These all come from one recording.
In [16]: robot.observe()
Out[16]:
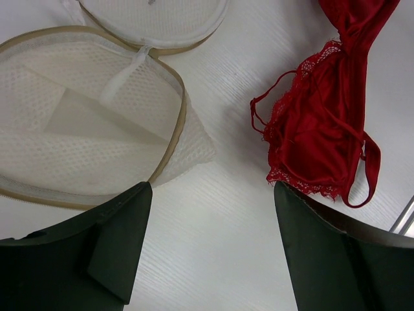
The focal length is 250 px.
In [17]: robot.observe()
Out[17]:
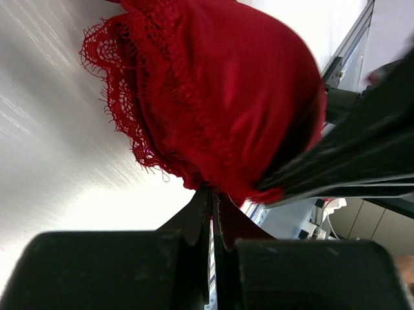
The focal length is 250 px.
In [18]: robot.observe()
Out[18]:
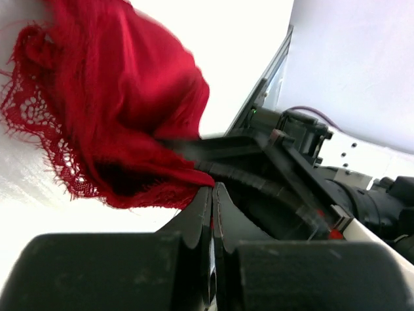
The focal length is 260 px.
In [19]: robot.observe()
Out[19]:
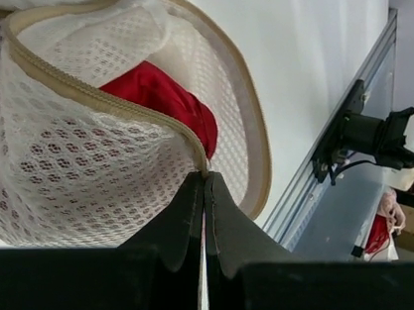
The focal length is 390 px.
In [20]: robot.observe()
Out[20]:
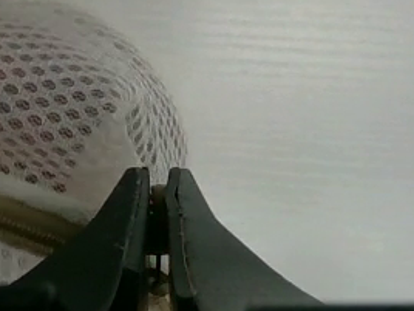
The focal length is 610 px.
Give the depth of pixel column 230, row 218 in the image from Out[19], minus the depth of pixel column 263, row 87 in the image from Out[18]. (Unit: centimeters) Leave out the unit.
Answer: -43.3
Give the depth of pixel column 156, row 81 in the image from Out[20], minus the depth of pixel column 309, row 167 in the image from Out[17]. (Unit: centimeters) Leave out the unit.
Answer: 12.4
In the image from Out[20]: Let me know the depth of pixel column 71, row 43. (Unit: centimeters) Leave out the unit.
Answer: 22.8
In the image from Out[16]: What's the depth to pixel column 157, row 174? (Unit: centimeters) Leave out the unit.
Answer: 18.8
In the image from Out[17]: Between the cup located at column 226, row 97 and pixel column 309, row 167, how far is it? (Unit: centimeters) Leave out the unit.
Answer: 5.1
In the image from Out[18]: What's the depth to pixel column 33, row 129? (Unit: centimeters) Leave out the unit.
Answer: 12.0
